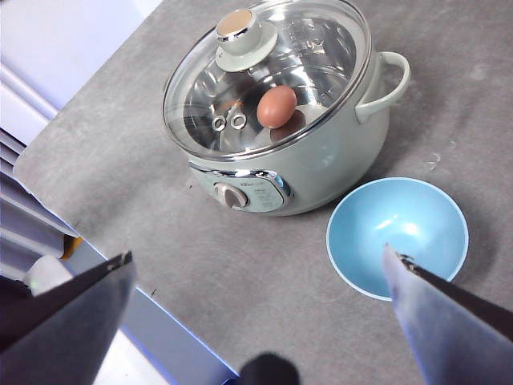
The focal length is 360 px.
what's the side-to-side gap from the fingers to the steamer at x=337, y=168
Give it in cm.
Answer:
7.5 cm right
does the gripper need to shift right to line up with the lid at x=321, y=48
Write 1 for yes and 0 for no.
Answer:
1
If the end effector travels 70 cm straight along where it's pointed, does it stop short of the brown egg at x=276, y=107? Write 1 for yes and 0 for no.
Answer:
0
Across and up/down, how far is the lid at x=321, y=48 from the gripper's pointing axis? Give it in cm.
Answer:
6.9 cm right, then 7.5 cm up
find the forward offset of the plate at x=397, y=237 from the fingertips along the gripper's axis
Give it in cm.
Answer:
21.0 cm
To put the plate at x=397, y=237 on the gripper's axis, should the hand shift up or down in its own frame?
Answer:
down
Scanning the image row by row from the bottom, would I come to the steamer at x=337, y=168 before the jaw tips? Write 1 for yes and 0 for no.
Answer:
0
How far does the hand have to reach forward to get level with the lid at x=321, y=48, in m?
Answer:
0.344 m
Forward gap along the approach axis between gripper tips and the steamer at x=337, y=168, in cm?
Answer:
23.2 cm
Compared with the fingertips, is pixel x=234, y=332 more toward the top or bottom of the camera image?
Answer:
bottom
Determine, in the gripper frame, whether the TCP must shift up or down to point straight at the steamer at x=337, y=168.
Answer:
down
